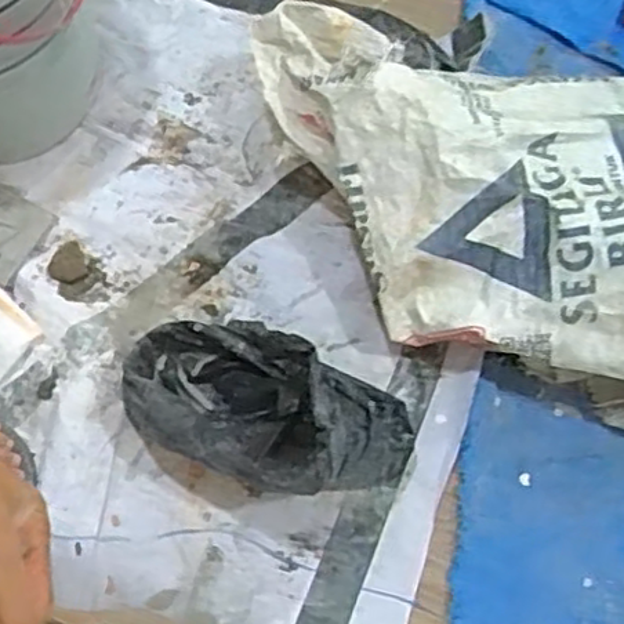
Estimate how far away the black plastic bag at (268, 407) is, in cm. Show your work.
Endpoints: (133, 346), (403, 470)
Real size ~ 29.4 cm
Size in pixels = sqrt((403 - 133)**2 + (470 - 346)**2) = 297 px
Focal length ~ 830 px
Distance = focal length * real size / size in pixels = 830 * 29.4 / 297 = 82.2 cm
